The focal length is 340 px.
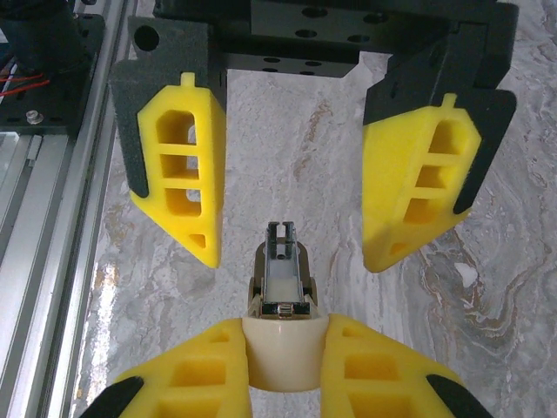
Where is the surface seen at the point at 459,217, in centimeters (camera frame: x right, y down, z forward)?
(5.9, 0.3, 11.1)

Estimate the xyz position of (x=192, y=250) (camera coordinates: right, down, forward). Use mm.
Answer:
(-29, 14, 113)

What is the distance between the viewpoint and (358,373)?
0.071 m

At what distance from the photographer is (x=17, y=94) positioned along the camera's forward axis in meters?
0.320

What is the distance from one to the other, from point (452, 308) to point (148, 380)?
10.11 inches

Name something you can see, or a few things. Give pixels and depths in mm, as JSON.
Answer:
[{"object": "rail", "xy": [52, 174], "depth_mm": 289}, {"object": "cream stapler", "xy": [281, 278], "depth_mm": 141}]

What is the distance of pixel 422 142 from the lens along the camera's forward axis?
9.9 cm

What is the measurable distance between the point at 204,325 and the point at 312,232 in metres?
0.112

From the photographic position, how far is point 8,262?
242mm

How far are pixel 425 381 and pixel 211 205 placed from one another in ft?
0.236

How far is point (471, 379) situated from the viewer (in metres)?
0.233

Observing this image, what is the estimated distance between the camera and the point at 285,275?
143 millimetres

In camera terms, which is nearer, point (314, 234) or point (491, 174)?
point (314, 234)

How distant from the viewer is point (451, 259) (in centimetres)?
28.6

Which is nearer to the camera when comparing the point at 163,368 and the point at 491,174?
the point at 163,368

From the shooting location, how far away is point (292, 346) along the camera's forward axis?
0.076m

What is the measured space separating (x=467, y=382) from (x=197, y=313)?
0.633ft

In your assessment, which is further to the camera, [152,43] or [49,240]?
[49,240]
